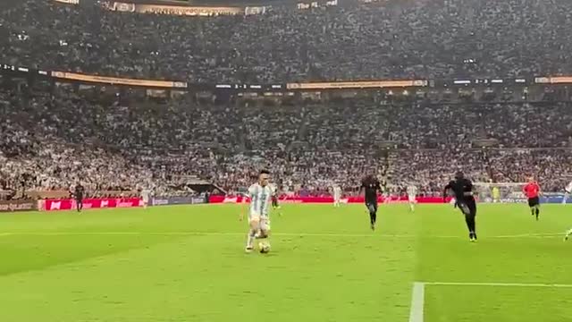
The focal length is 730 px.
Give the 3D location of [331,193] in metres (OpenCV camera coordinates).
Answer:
(4.83, 3.49, 77.81)

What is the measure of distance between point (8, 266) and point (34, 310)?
683 centimetres

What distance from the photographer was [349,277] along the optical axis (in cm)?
1412

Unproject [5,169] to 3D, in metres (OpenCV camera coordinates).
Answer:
(-23.89, 0.72, 61.94)

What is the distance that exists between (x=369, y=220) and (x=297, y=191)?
42.5m

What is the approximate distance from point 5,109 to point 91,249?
60.3m

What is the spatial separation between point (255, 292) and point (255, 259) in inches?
222

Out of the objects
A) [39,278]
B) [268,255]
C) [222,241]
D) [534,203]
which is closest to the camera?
[39,278]

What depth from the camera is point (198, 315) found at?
996cm

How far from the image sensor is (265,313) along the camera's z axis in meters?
10.1

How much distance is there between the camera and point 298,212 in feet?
155

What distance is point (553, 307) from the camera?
1058 cm

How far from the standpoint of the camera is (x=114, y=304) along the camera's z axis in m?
10.9

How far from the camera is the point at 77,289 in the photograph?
498 inches

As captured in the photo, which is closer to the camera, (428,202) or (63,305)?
(63,305)

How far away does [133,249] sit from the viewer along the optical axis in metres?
20.7

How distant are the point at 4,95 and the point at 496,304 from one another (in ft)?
253

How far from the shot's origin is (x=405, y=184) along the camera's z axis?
261 feet

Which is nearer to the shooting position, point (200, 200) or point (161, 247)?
point (161, 247)

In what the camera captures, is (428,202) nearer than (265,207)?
No

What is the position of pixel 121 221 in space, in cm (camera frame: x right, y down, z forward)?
(-863, 316, 3803)

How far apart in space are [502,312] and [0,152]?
2446 inches

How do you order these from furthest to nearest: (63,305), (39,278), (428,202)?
1. (428,202)
2. (39,278)
3. (63,305)
